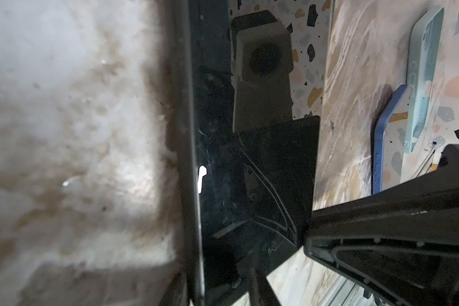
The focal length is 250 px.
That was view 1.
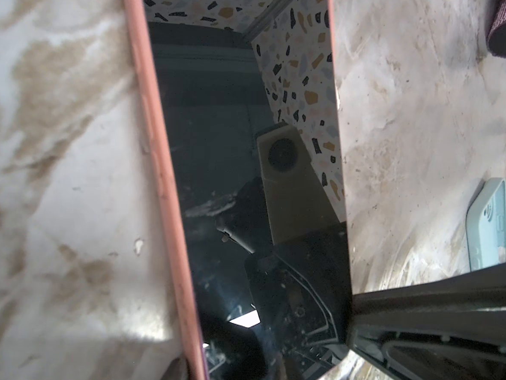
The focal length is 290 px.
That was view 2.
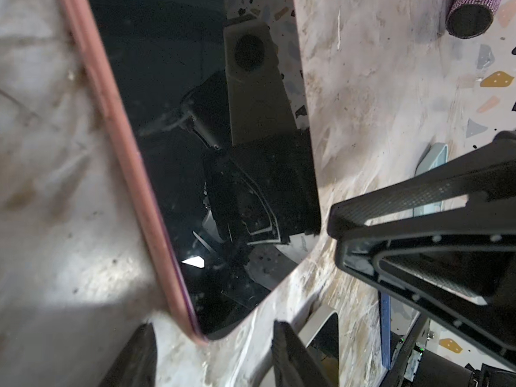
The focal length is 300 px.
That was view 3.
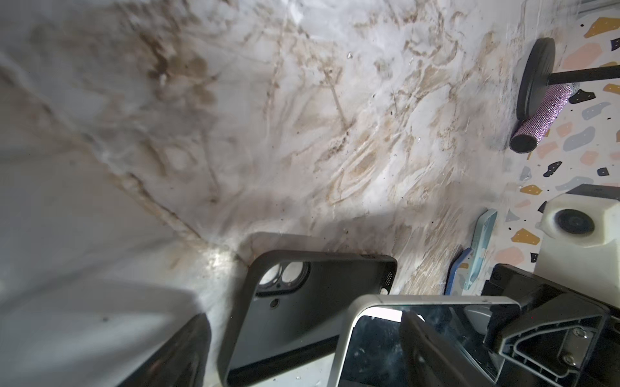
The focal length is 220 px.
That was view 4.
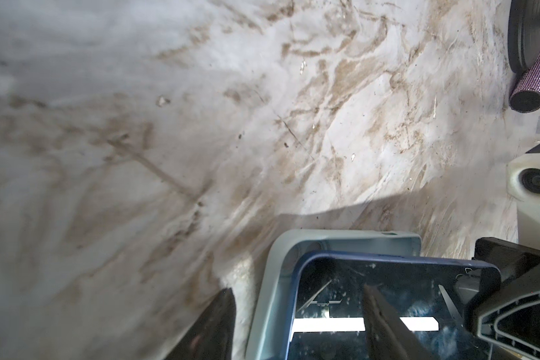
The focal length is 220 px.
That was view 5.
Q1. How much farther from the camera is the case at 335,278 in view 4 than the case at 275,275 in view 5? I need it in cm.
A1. 4.8 centimeters

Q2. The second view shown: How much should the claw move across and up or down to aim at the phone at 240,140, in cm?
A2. Right 0.4 centimeters, then up 6.2 centimeters

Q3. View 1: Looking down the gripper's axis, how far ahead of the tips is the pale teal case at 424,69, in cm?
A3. Approximately 21.7 centimeters

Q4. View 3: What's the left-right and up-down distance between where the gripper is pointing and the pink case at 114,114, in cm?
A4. Left 2.4 centimeters, then up 6.6 centimeters

